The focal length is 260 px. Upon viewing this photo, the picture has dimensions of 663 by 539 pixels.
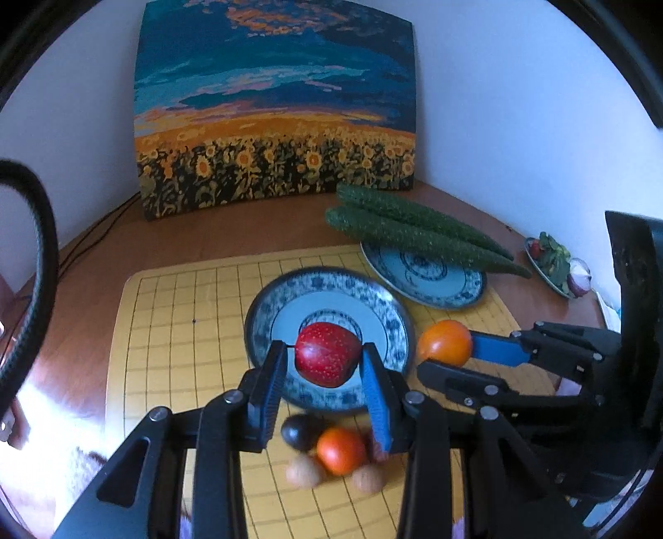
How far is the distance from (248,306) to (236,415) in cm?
17.3

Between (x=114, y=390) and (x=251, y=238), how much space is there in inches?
9.47

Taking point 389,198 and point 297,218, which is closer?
point 389,198

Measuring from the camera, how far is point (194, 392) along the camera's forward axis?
0.566 feet

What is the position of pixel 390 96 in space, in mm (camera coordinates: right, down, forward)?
(131, -346, 365)

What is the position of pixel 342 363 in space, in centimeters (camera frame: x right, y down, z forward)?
(1.0, 3.5, 10.7)

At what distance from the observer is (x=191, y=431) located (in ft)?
0.211

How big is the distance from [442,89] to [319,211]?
1.307 ft

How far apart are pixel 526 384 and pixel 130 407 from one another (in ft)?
1.310

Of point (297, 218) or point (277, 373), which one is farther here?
point (297, 218)

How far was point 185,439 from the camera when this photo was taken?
6.4cm

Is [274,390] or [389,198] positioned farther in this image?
[389,198]

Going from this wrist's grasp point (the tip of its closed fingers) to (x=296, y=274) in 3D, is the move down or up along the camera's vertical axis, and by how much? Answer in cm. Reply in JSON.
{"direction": "up", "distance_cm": 4.3}

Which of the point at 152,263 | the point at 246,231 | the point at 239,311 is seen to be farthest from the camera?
the point at 246,231

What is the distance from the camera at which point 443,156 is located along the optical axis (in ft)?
1.548

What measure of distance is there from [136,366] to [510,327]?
420 mm

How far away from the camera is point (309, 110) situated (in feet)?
1.098

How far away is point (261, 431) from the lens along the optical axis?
0.069m

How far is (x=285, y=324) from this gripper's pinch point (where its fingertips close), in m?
0.099

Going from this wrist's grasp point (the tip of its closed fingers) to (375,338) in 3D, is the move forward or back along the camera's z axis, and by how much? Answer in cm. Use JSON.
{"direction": "forward", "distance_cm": 9.5}

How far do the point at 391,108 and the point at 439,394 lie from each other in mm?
462

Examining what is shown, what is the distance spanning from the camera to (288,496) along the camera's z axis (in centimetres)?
13.0

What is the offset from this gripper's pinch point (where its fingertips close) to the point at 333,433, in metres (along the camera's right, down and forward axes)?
(0.009, 0.065, 0.016)

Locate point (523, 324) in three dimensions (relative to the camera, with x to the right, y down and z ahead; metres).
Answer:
(0.282, 0.057, 0.266)

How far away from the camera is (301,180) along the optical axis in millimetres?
388

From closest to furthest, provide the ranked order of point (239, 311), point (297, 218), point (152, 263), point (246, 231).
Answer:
point (239, 311)
point (152, 263)
point (246, 231)
point (297, 218)

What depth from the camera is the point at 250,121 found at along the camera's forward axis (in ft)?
1.024
